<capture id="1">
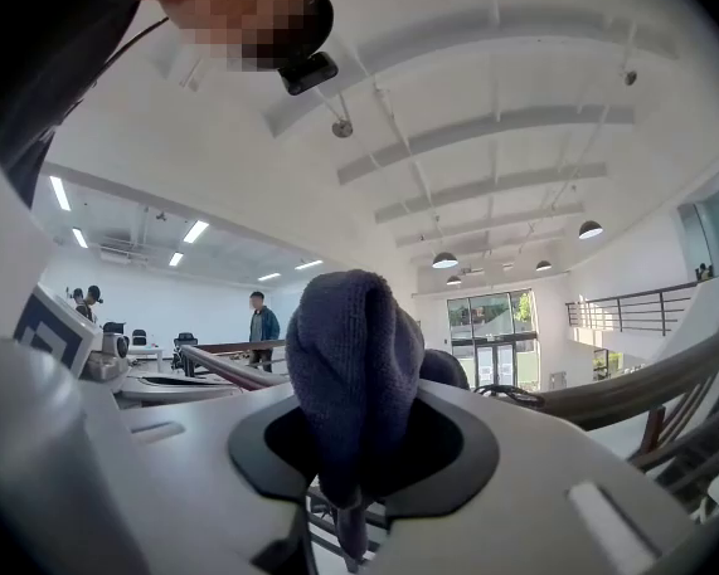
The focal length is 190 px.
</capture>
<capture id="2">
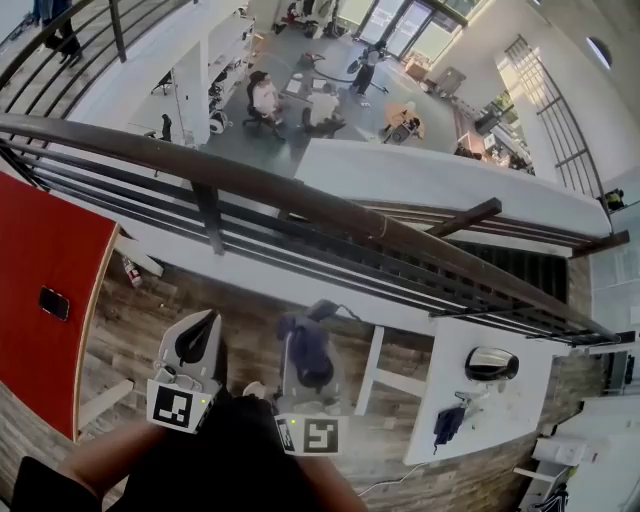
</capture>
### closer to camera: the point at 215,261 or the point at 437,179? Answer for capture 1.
the point at 437,179

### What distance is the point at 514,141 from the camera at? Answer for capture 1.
206 cm

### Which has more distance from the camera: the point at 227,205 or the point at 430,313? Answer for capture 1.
the point at 430,313

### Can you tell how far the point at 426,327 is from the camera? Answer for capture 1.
733 cm

